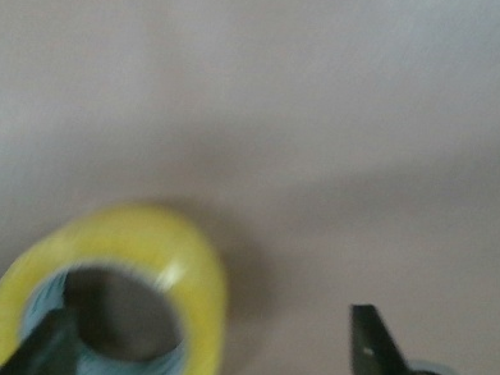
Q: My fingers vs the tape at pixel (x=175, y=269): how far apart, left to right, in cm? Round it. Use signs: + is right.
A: -2
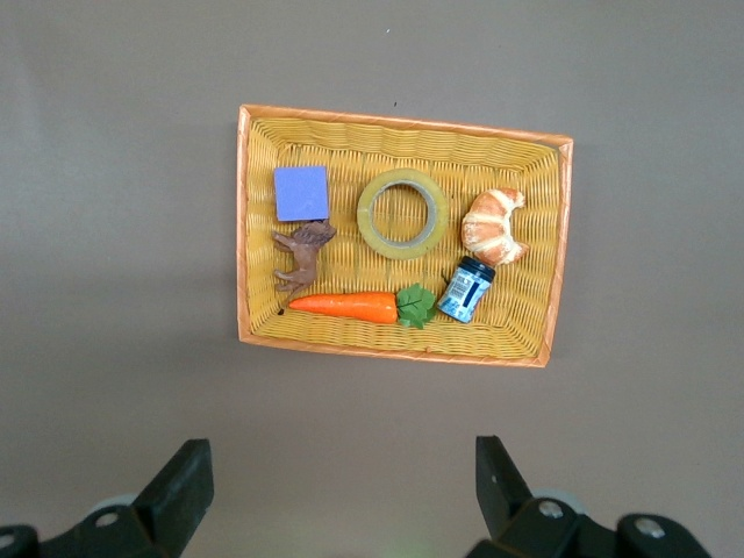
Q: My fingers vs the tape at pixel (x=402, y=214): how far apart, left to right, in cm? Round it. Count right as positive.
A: +5
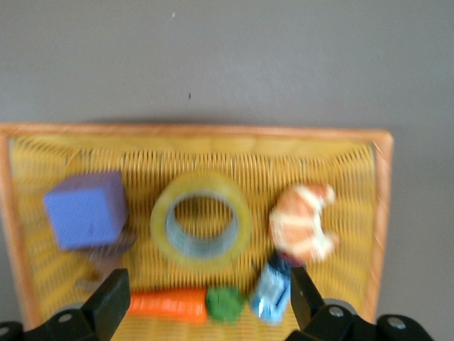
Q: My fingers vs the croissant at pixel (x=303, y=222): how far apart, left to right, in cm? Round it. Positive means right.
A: +9
